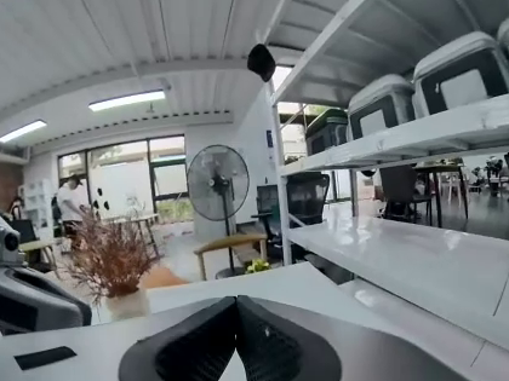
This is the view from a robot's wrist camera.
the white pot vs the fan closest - the white pot
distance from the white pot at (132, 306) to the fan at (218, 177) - 170.9 centimeters
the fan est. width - 68.3 centimeters
